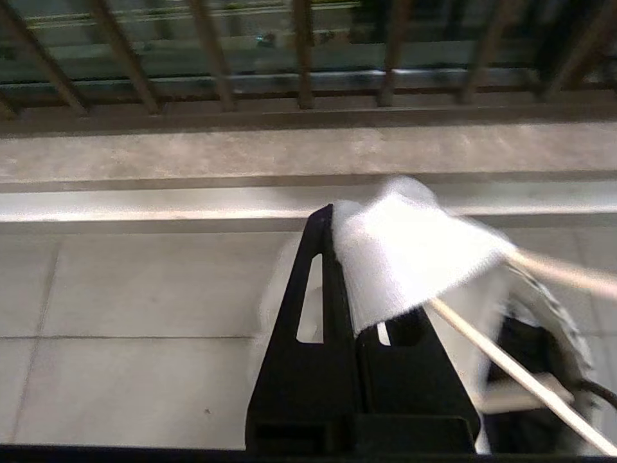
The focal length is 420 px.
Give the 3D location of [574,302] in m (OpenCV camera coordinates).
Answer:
(0.535, 0.143, 0.837)

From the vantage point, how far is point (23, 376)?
0.809m

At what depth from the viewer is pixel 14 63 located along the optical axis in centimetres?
67.8

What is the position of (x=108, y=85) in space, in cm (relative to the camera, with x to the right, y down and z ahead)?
(-34.9, -25.4, 72.4)

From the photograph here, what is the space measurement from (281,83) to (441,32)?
26.5 cm

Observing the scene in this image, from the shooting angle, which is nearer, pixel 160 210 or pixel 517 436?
pixel 517 436

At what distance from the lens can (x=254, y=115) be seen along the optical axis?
748 millimetres

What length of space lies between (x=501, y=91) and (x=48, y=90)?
30.58 inches

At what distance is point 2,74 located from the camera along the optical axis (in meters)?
0.699

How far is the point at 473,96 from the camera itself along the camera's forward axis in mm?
695

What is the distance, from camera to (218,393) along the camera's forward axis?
79.6cm

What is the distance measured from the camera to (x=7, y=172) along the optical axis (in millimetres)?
683

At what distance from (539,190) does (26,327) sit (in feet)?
3.394

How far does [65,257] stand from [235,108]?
19.34 inches

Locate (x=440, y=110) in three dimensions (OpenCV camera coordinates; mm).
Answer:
(220, -201, 699)

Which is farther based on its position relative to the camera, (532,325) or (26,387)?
(26,387)

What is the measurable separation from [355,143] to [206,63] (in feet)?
0.927

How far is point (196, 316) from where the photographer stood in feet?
2.734

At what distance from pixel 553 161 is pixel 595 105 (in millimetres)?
108

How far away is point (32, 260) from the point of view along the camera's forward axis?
34.56 inches
